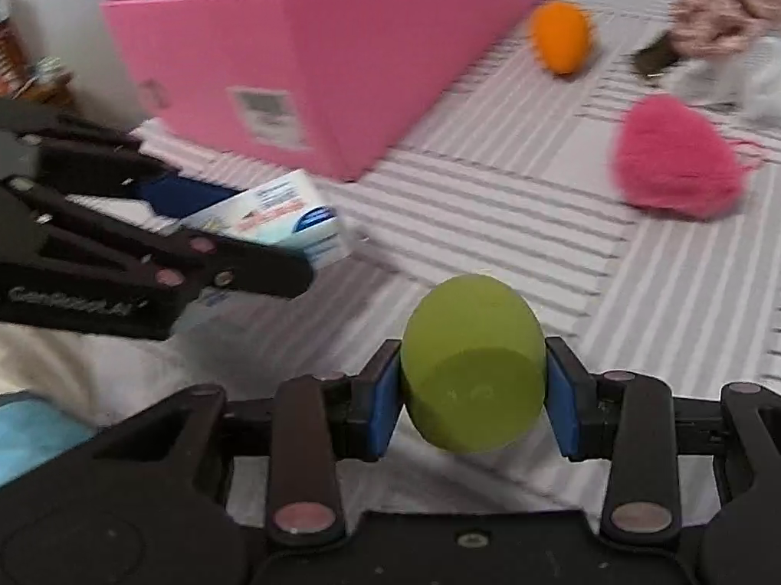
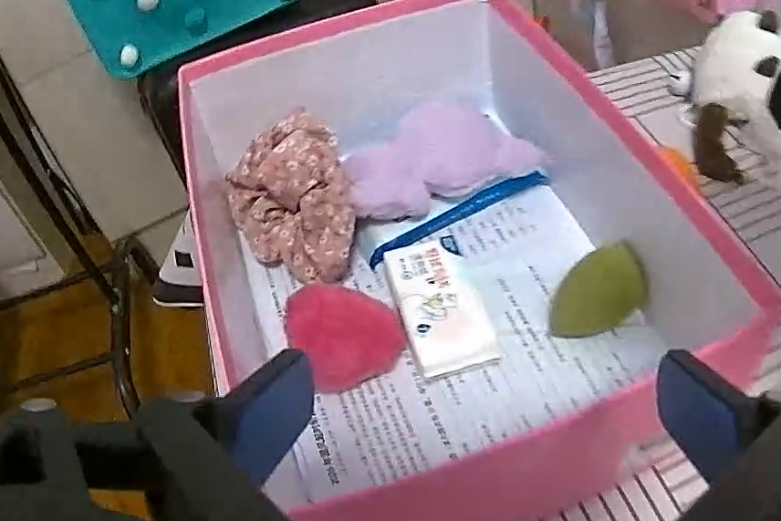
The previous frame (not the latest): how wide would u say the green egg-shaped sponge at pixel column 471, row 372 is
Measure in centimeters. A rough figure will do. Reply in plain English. Measured across, the green egg-shaped sponge at pixel column 471, row 372 comes to 3 cm.
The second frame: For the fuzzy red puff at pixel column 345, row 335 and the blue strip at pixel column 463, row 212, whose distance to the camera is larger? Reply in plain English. Between the fuzzy red puff at pixel column 345, row 335 and the blue strip at pixel column 463, row 212, the one lying at greater depth is the blue strip.
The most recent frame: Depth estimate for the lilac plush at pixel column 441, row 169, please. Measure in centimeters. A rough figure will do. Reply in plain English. The depth of the lilac plush at pixel column 441, row 169 is 39 cm.
